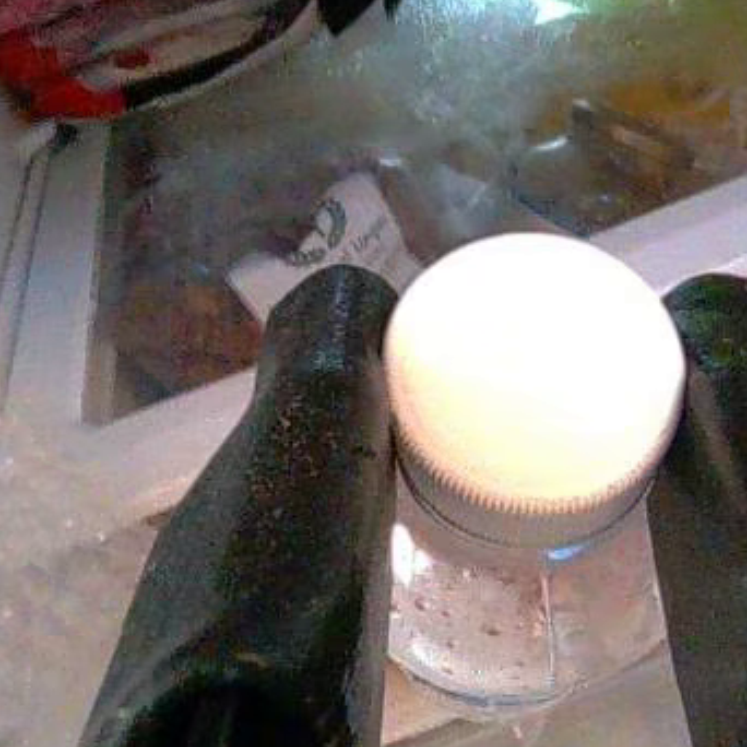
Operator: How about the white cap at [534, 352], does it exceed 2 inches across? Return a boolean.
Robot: false
